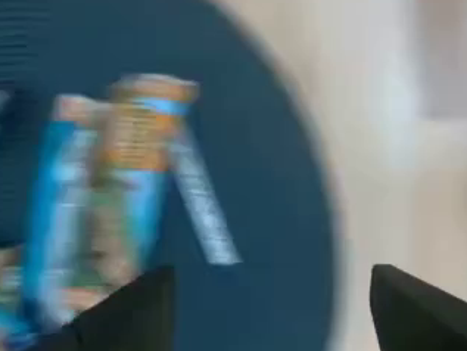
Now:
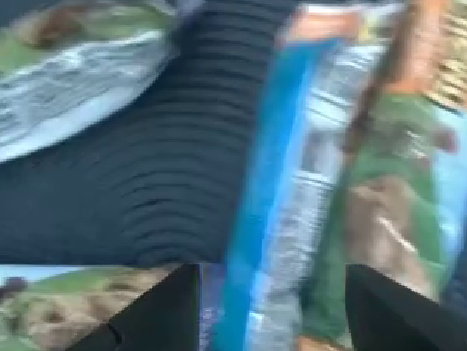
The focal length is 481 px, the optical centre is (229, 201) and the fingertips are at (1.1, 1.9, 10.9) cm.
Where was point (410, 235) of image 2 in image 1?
[120, 234]
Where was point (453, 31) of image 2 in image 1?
[135, 124]
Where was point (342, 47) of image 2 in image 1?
[79, 131]
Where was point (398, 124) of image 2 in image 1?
[108, 175]
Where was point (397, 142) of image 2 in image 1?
[108, 185]
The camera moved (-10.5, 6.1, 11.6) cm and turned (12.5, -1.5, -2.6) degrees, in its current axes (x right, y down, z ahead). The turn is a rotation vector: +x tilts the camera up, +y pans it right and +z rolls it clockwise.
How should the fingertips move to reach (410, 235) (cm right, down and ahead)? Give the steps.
In image 1: (120, 234)
Lens distortion: small
Corrected for the turn = (120, 234) rotated by (-12.5, 1.5, 2.6) degrees = (125, 337)
Shift in x = 125 - 410 = -285 px
Pixels from centre = 125 - 229 = -104 px
Depth = (focal length * move right - pixels from centre * move ahead) / shift = (481 * (-10.5) - (-104) * 11.6) / (-285) = (-5050.5 - (-1206.4)) / (-285) = -3844.1 / (-285) = 13.5 cm
Right of the camera = (x - centre x) * depth / focal length = (410 - 229) * 13.5 / 481 = 5.1 cm
Down from the camera = (y - centre y) * depth / focal length = (235 - 201) * 13.5 / 481 = 1.0 cm
From the fingertips = (right, down, depth) - fingertips = (5.1, 1.0, 13.5) - (1.1, 1.9, 10.9) = (4.0, -0.9, 2.6) cm
If I closed now, would that point be between the fingertips? no
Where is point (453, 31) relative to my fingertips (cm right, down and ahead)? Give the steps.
In image 1: (135, 124)
Lens distortion: small
Corrected for the turn = (135, 124) rotated by (-12.5, 1.5, 2.6) degrees = (150, 226)
Shift in x = 150 - 453 = -303 px
Pixels from centre = 150 - 229 = -79 px
Depth = (focal length * move right - pixels from centre * move ahead) / shift = (481 * (-10.5) - (-79) * 11.6) / (-303) = (-5050.5 - (-916.4)) / (-303) = -4134.1 / (-303) = 13.6 cm
Right of the camera = (x - centre x) * depth / focal length = (453 - 229) * 13.6 / 481 = 6.3 cm
Down from the camera = (y - centre y) * depth / focal length = (31 - 201) * 13.6 / 481 = -4.8 cm
From the fingertips = (right, down, depth) - fingertips = (6.3, -4.8, 13.6) - (1.1, 1.9, 10.9) = (5.2, -6.7, 2.7) cm
If I closed now, would that point be between the fingertips? no
